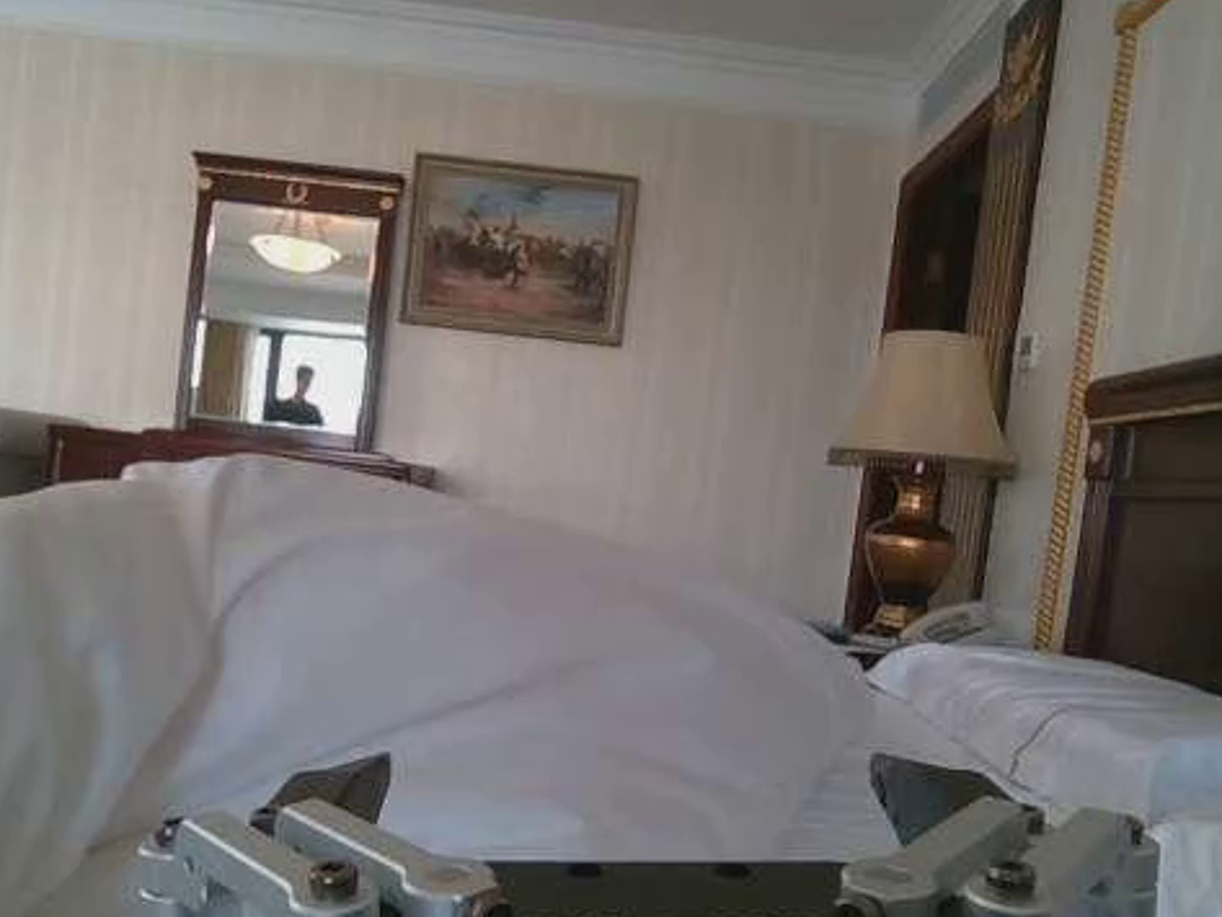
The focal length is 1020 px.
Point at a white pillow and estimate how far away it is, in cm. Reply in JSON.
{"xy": [1070, 729], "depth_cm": 118.3}
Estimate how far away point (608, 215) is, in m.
3.602
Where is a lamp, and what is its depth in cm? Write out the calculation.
Location: (926, 404)
Edge pixels: (888, 335), (949, 567)
Size in the image = √((949 − 888)² + (567 − 335)²) = 240 px
Actual size ≈ 56.5 cm
Distance from the camera = focal length × actual size ÷ size in the image = 1020 × 56.5 ÷ 240 = 240.1 cm
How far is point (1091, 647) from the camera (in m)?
1.836
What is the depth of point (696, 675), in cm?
62.2
